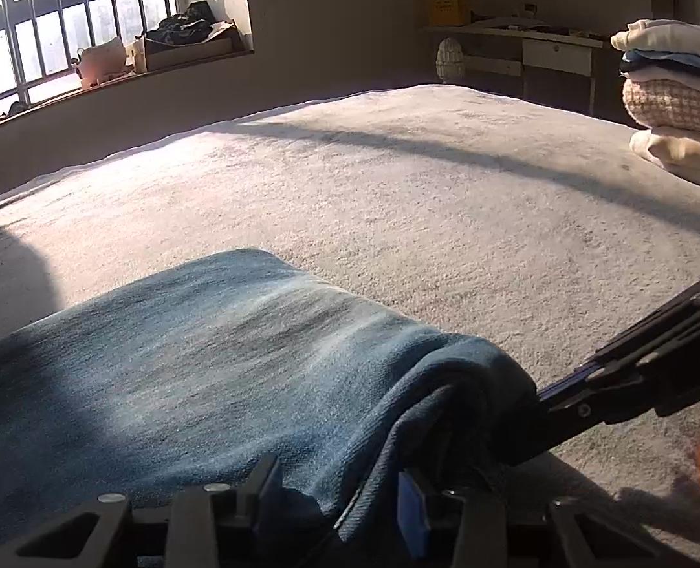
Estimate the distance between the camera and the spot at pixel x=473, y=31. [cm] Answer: 153.8 cm
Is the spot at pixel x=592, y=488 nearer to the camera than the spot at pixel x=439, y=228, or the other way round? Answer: the spot at pixel x=592, y=488
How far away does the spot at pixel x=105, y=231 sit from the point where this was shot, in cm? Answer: 47.2 cm
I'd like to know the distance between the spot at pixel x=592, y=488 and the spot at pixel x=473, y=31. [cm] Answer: 172.8 cm
